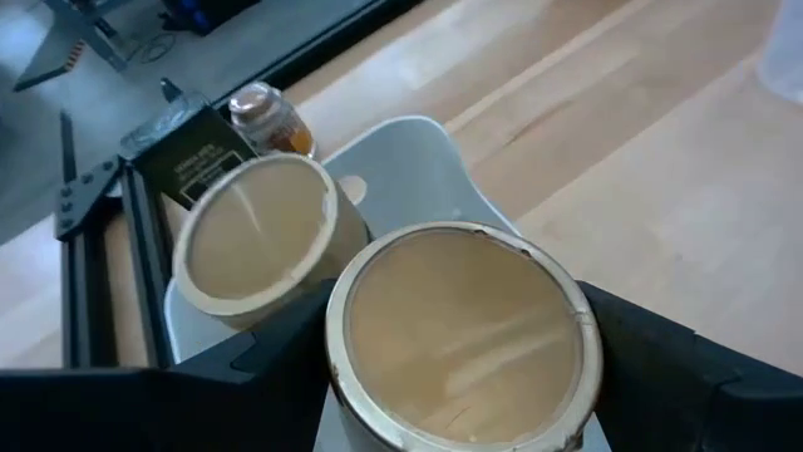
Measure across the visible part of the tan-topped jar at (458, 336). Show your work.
Actual size ≈ 5.5 cm
Edges: (325, 336), (599, 336)
Size in pixels = 599 - 325 = 274 px
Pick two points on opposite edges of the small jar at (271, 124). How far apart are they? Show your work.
Actual size ≈ 3.7 cm
Edges: (251, 142), (292, 107)
Size in pixels = √((292 - 251)² + (142 - 107)²) = 54 px
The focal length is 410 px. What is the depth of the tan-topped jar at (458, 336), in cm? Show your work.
Distance from the camera = focal length · actual size / size in pixels = 410 · 5.5 / 274 = 8.2 cm
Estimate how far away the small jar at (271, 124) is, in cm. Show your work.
Distance from the camera = focal length · actual size / size in pixels = 410 · 3.7 / 54 = 28.1 cm
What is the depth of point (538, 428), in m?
0.071
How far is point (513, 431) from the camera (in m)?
0.075
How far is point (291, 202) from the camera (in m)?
0.132
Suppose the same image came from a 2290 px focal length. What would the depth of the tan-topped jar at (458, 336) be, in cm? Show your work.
Distance from the camera = focal length · actual size / size in pixels = 2290 · 5.5 / 274 = 46.0 cm
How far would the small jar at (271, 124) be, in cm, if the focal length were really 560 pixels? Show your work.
Distance from the camera = focal length · actual size / size in pixels = 560 · 3.7 / 54 = 38.4 cm
